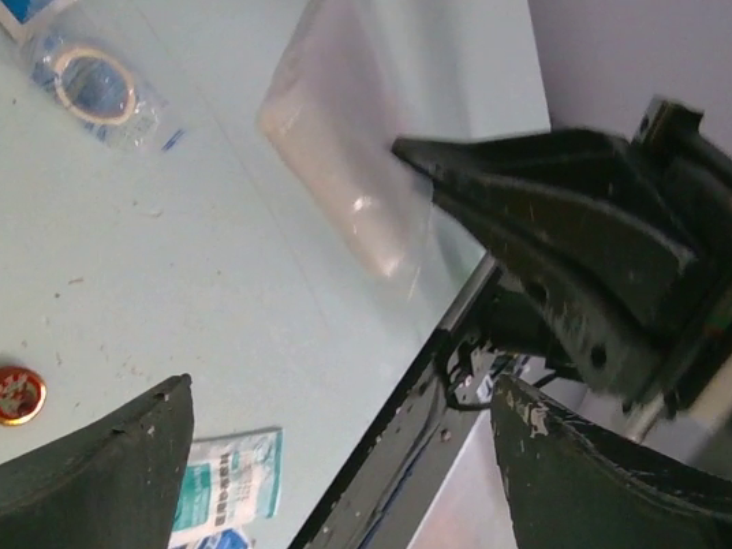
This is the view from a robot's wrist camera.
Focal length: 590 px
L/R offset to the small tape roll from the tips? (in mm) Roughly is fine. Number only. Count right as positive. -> -119
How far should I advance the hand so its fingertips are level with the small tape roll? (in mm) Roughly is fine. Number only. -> 178
